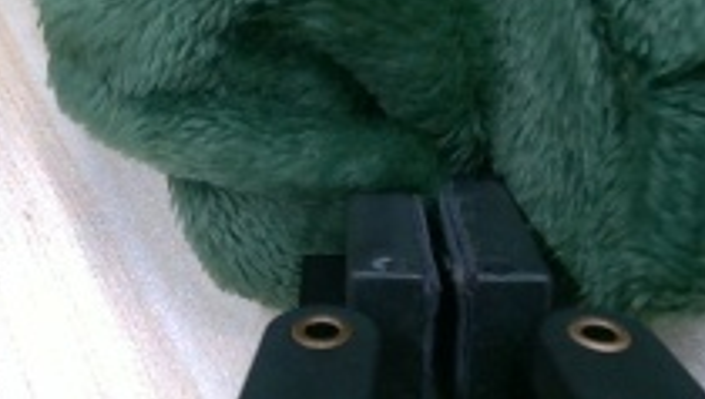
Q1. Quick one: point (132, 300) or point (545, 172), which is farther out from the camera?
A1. point (132, 300)

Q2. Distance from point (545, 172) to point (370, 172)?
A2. ~0.020 m

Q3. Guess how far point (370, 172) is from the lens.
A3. ~0.088 m

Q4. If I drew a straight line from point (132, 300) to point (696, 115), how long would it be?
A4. ~0.088 m

